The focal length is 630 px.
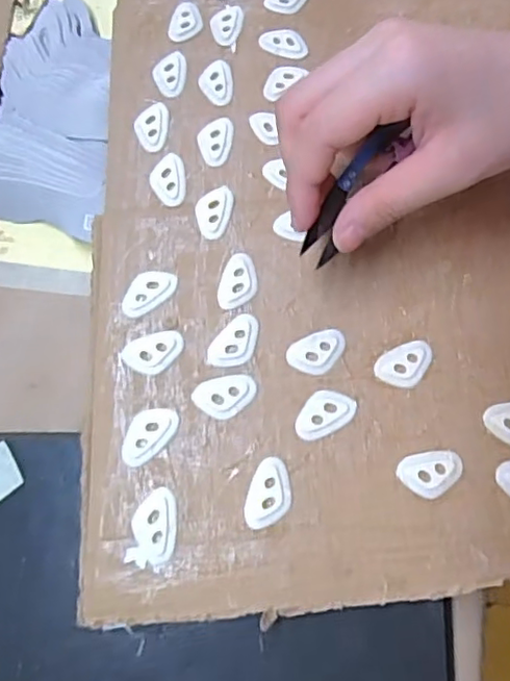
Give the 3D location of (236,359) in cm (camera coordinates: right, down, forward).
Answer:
(-0.7, 0.5, 27.8)

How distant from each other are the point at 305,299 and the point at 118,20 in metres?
0.182

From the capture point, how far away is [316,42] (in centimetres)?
30.3

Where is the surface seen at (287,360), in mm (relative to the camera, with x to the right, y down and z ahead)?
(15, 6, 277)

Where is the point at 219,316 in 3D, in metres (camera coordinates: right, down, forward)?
(-0.015, -0.013, 0.282)

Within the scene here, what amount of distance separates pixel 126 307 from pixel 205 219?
2.08 inches

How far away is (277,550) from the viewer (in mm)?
265

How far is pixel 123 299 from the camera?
0.935ft

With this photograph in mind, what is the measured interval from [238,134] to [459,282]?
5.00 inches

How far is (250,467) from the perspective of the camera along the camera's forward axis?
0.888ft

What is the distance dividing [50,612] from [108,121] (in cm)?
21.5

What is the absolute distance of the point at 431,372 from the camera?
27.4 cm

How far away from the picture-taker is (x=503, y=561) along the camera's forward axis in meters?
0.259

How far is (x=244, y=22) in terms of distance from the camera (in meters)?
0.305

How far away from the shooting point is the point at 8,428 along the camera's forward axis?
0.320 metres

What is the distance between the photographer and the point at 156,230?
0.291 meters

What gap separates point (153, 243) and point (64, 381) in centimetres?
8.2
